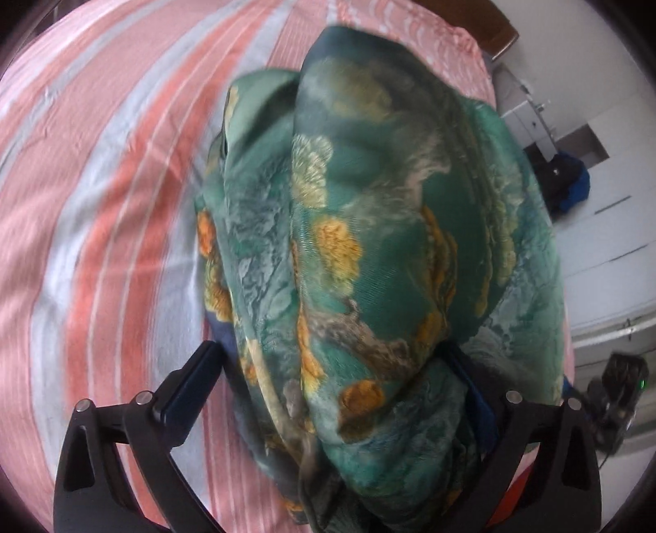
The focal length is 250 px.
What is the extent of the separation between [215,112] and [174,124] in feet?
0.089

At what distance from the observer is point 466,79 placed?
31.85 inches

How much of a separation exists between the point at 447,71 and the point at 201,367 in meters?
1.001

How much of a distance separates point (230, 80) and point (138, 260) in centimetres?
13.2

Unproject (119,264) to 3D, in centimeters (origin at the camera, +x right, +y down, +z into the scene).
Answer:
(-9.0, -0.4, 8.4)

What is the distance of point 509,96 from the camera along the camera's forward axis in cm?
112.6

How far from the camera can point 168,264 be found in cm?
9.7

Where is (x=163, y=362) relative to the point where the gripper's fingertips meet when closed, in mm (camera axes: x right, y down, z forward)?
(-68, 2, -44)

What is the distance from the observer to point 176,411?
6.1cm

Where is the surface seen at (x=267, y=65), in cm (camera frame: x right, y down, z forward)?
(-4.8, -16.8, 15.0)

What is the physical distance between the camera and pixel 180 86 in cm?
10.7

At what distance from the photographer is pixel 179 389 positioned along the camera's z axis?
0.066 metres

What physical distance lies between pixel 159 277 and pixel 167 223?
0.084 feet

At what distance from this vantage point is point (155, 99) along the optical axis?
9.7 cm

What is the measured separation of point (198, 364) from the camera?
0.080m

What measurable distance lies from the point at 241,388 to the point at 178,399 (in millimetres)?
29

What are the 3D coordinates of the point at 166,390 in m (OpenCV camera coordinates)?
(-0.051, 0.037, 0.063)

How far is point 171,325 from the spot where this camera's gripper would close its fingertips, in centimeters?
7.7

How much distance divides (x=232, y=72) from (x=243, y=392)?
19.8 cm

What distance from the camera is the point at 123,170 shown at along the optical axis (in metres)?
0.086
